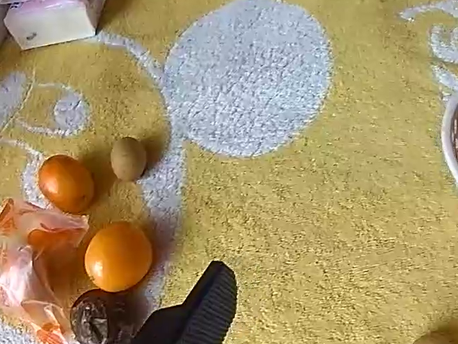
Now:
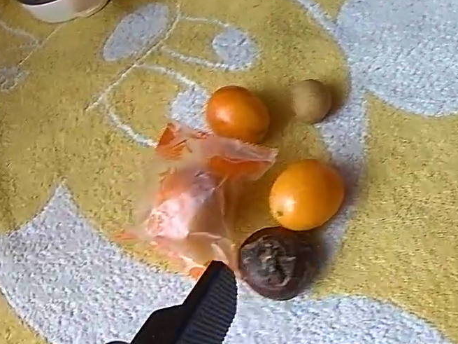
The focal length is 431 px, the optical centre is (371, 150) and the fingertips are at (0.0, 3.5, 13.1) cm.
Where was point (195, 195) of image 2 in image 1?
[20, 268]
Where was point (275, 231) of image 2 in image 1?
[94, 294]
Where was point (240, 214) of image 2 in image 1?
[73, 278]
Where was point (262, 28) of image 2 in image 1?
[95, 87]
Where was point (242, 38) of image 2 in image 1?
[77, 100]
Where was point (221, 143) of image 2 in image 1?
[44, 215]
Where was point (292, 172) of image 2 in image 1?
[99, 236]
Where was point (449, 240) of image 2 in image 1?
[263, 290]
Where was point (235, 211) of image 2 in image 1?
[69, 276]
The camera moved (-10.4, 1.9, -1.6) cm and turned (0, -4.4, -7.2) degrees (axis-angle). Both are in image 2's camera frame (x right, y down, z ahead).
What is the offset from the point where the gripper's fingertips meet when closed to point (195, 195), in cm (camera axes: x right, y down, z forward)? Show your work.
Same point in image 1: (20, 268)
Lens distortion: too large to triangulate
Depth by eye ≈ 21.2 cm
Right of the camera ≈ -9.3 cm
Down from the camera ≈ 2.4 cm
From the fingertips = (right, down, depth) - fingertips = (-9.3, 2.4, 21.2) - (0.0, 3.5, 13.1) = (-9.3, -1.1, 8.1) cm
Is that point where the fingertips would close? no
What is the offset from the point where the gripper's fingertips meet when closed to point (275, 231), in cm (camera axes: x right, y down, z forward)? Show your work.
Same point in image 1: (94, 294)
Lens distortion: too large to triangulate
Depth by eye ≈ 23.3 cm
Right of the camera ≈ -5.3 cm
Down from the camera ≈ 4.5 cm
From the fingertips = (right, down, depth) - fingertips = (-5.3, 4.5, 23.3) - (0.0, 3.5, 13.1) = (-5.3, 1.0, 10.2) cm
Is that point where the fingertips would close? no
